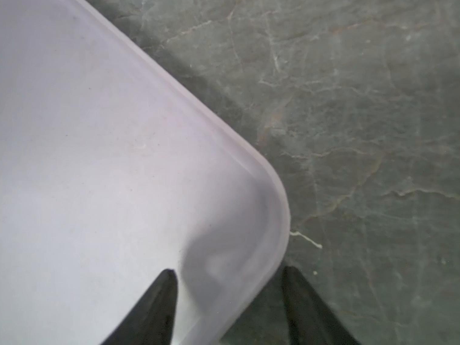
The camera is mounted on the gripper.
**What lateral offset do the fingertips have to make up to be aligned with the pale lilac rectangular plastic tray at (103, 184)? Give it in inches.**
Left: 2.7 in

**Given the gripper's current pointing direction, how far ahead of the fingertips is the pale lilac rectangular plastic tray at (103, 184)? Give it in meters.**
0.036 m

